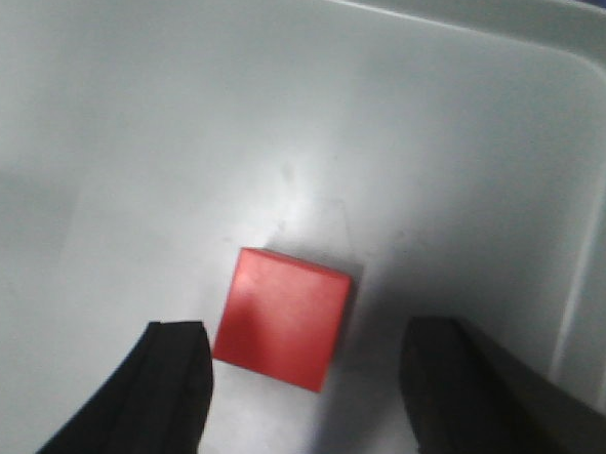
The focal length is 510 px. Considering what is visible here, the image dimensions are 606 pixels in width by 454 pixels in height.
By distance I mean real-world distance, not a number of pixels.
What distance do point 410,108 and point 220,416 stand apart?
12.7 centimetres

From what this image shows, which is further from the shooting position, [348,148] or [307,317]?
[348,148]

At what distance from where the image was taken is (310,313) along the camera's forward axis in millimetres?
141

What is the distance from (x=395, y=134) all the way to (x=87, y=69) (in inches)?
4.70

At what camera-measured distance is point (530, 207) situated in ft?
0.556

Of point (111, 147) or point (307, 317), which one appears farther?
point (111, 147)

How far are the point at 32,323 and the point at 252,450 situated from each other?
95mm

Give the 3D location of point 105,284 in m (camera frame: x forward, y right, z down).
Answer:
(0.189, -0.073, 0.021)

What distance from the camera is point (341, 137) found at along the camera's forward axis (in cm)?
17.9

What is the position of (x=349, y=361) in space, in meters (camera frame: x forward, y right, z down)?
(0.175, 0.016, 0.046)

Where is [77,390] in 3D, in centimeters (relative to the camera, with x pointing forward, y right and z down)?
(18.9, -8.3, 6.1)

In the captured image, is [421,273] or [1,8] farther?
[1,8]

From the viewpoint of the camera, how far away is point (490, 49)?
0.173m

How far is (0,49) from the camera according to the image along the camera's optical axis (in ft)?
0.658

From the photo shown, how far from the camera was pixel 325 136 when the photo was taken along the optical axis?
0.590 ft

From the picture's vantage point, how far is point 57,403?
0.625ft

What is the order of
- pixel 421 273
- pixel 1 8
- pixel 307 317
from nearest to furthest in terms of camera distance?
pixel 307 317
pixel 421 273
pixel 1 8

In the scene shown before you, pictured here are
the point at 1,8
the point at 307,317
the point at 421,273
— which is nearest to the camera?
the point at 307,317

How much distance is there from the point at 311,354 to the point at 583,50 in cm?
13.0

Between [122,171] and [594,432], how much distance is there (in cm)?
16.8

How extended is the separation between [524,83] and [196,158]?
116 millimetres

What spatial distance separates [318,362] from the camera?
0.461 feet

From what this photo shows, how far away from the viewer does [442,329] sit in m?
0.107
